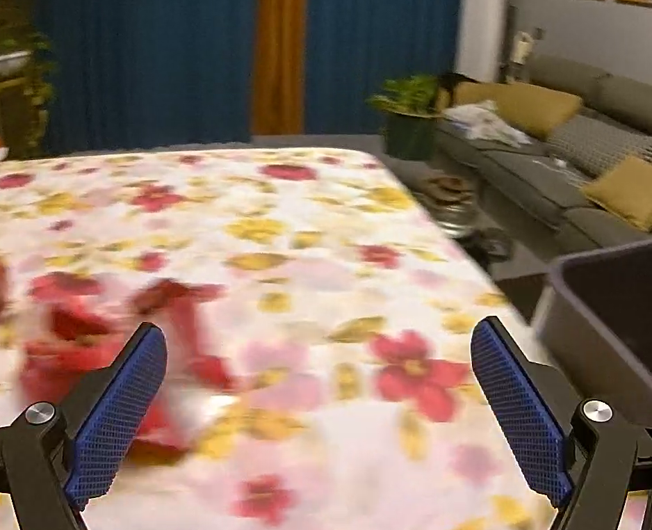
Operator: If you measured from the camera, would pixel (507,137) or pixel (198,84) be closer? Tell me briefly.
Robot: I'd say pixel (507,137).
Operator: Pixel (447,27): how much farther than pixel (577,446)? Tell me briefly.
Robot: About 9.3ft further away.
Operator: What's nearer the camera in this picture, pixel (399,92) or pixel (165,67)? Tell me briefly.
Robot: It's pixel (399,92).
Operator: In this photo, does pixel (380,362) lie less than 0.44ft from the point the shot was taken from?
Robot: No.
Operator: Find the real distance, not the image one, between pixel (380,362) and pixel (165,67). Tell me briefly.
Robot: Straight line: 9.8ft.
